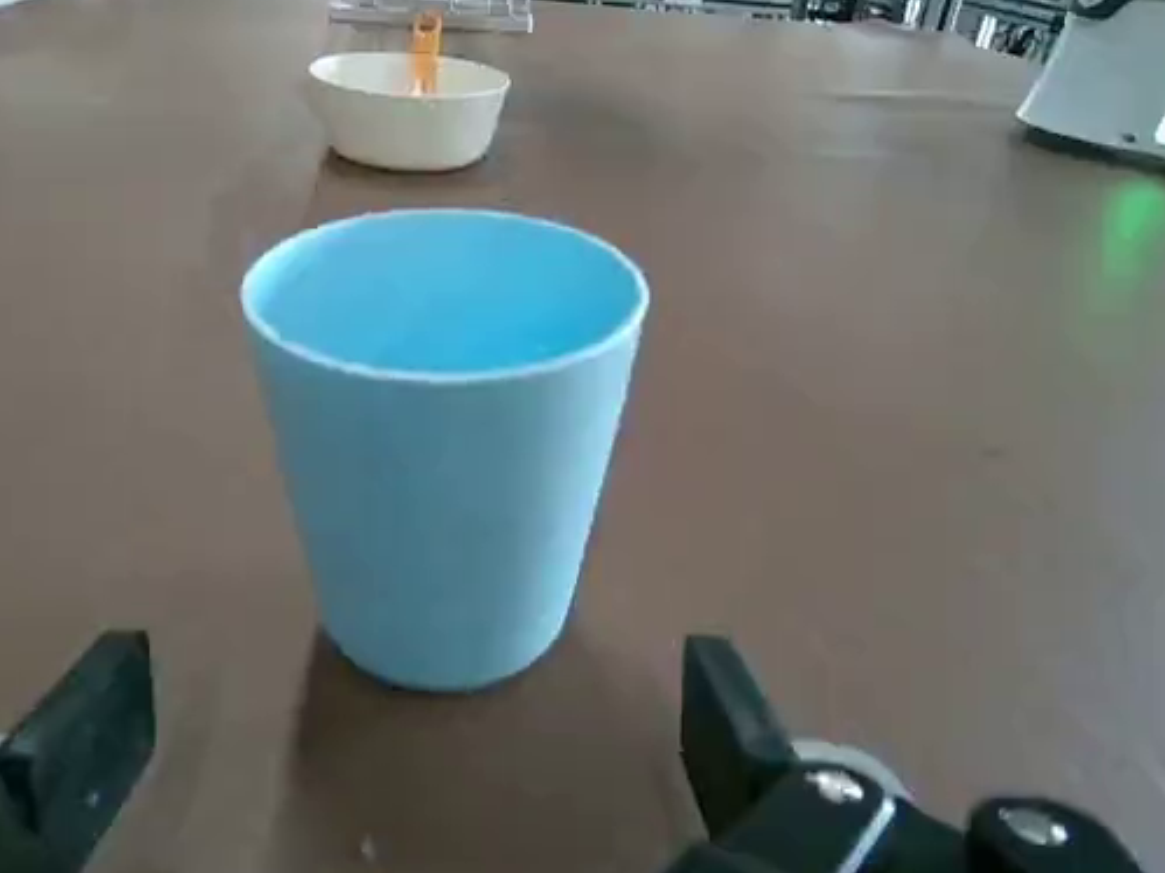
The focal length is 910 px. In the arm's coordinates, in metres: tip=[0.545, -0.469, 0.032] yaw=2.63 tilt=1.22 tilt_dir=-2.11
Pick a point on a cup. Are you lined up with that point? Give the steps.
Cup: pixel (447, 435)
Going straight down, the gripper lands at: (417, 784)
Offset right in the image ≈ 0.002 m
Offset up in the image ≈ 0.008 m
Image right, in the arm's axes = (cos(yaw), sin(yaw)) = (cos(2.63), sin(2.63)) = (-0.872, 0.490)
Image up, in the arm's axes = (-sin(yaw), cos(yaw)) = (-0.490, -0.872)
Move = offset right × image right + offset up × image up = 0.002 × (-0.872, 0.490) + 0.008 × (-0.490, -0.872) = (-0.006, -0.006) m
Target = tip + move = (0.545, -0.469) + (-0.006, -0.006) = (0.539, -0.475) m
Distance to move = √((-0.006)² + (-0.006)²) = 0.008 m
Lined up (within 0.02 m)? 0.008 < 0.02, so yes
